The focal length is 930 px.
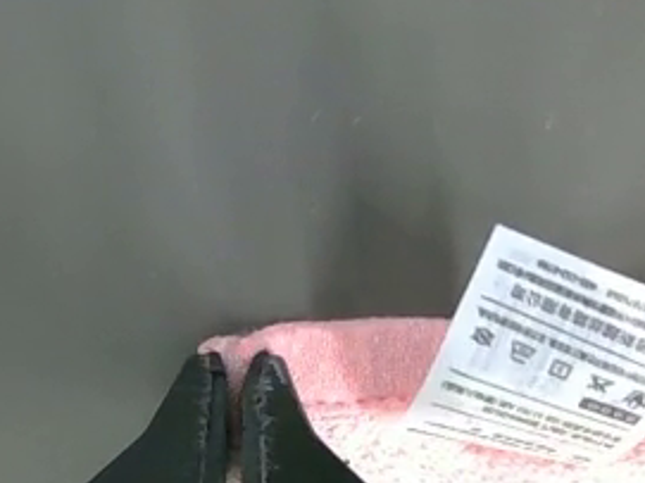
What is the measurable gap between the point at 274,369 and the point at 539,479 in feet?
0.170

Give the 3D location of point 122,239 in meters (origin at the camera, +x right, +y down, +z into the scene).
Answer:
(-0.031, 0.000, 0.144)

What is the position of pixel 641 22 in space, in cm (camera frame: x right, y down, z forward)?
(5.2, -3.6, 15.9)

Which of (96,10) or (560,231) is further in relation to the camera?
(560,231)

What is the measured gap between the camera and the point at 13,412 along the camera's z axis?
0.143m

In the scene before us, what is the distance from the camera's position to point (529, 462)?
0.158 m

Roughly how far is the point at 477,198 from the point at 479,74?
2.0 cm

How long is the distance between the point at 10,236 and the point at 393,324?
63 mm

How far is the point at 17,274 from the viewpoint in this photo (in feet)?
0.462

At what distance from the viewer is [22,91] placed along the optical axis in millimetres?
137

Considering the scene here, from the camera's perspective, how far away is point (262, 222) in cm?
14.9

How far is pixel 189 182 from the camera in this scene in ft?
0.476

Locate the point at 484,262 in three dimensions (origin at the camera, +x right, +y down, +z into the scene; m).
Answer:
(0.026, 0.004, 0.158)

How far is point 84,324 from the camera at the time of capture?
14.4 cm

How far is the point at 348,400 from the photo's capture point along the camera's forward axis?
0.152 m

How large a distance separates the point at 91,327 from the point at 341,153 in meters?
0.048

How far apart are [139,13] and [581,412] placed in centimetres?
9.6

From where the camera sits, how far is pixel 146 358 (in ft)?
0.483

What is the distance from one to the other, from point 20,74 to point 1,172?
0.015 meters
